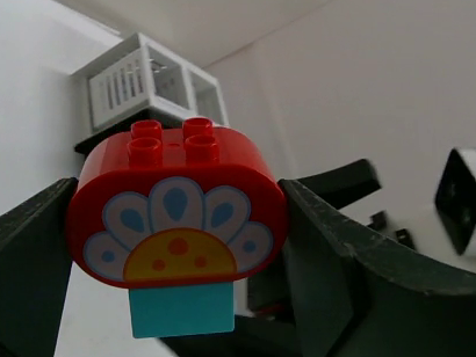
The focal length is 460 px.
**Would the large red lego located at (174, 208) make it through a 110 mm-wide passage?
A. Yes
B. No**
A.

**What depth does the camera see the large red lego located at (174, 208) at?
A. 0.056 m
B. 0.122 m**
B.

